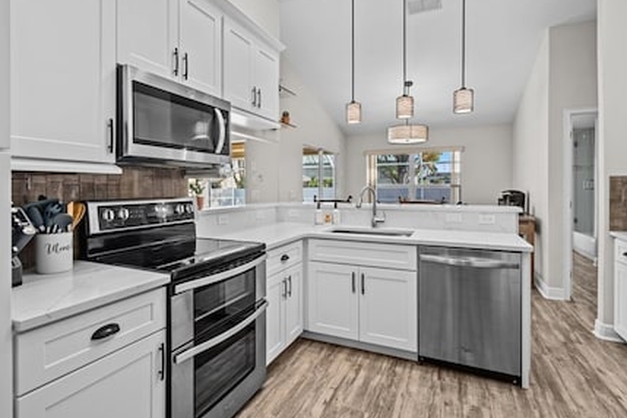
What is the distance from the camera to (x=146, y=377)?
1.43m

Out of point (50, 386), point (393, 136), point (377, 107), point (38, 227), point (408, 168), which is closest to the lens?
point (50, 386)

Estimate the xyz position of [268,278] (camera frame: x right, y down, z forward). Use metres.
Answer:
(-0.30, 0.44, 2.37)

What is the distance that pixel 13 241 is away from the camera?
1314mm

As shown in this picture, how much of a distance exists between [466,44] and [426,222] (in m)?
2.94

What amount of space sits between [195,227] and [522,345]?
2229 millimetres

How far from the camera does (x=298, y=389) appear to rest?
2314 mm

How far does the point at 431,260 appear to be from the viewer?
8.24 ft

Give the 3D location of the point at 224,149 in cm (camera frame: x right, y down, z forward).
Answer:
(-57, -39, 225)

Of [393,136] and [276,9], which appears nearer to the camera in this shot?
[276,9]

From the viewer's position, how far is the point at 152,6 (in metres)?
1.75

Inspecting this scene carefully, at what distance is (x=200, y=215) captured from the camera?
2.58 meters

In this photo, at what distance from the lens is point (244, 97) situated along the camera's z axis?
255cm

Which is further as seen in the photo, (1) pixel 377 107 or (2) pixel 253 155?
(1) pixel 377 107

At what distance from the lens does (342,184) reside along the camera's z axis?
840 centimetres

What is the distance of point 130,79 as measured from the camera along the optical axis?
160 cm

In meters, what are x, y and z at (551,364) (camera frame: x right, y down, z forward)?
(1.68, 1.08, 2.68)

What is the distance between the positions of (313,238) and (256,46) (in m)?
1.57

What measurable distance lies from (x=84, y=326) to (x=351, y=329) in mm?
1985

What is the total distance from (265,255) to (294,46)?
3.70 m

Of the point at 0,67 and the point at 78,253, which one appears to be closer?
the point at 0,67

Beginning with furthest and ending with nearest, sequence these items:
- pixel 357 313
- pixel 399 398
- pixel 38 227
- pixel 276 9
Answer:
pixel 276 9 > pixel 357 313 > pixel 399 398 > pixel 38 227

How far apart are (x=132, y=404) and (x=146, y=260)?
605mm
